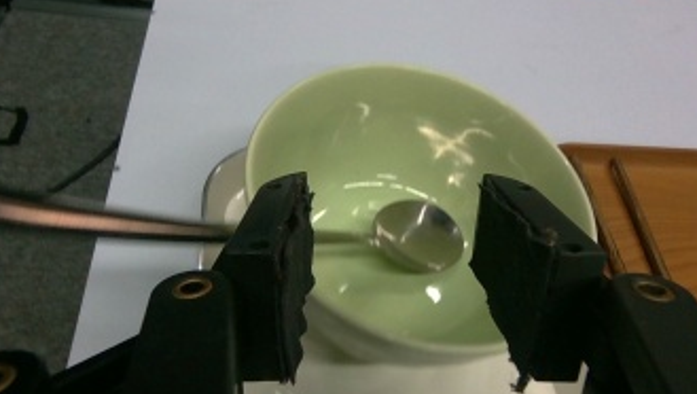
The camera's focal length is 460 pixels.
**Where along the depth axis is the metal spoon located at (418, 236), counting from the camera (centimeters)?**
Maybe 19.4 cm.

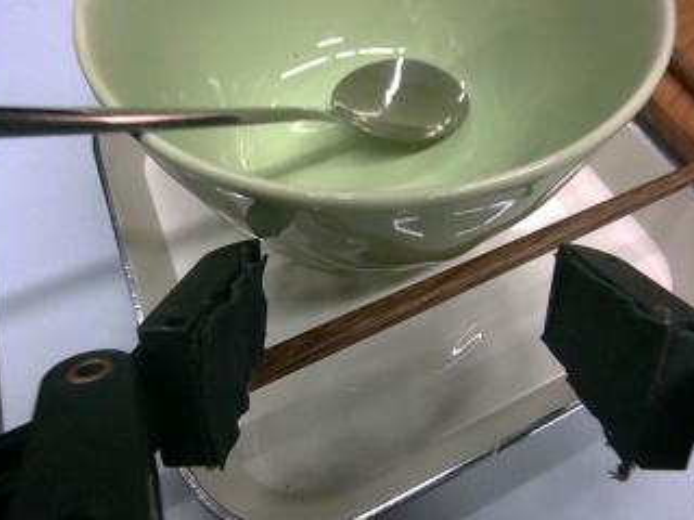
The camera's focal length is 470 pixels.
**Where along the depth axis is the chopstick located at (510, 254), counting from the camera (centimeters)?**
Maybe 10.9 cm.

